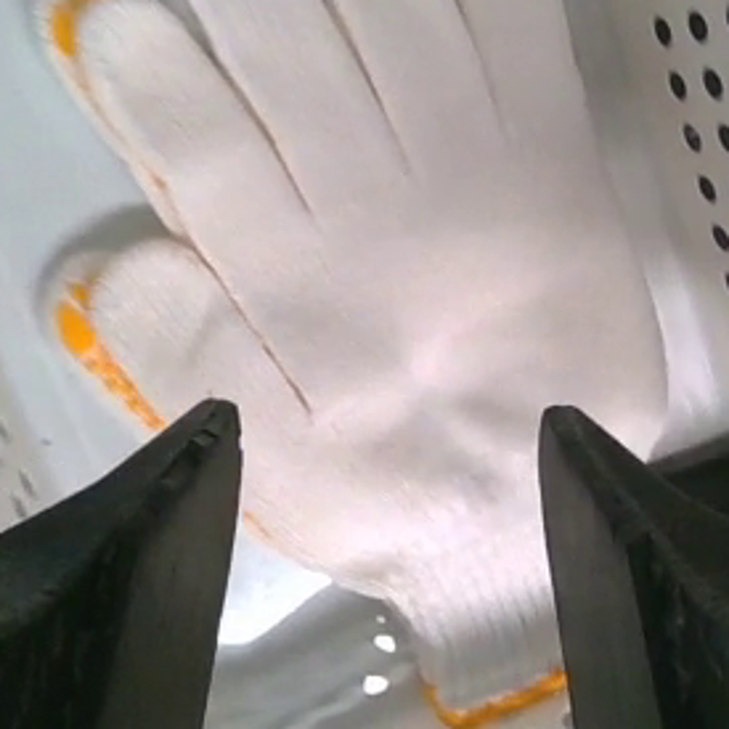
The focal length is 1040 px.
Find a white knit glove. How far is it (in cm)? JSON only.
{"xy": [398, 269], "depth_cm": 27.0}
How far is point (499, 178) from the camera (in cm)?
27.4
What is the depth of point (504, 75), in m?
0.27
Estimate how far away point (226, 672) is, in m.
0.29
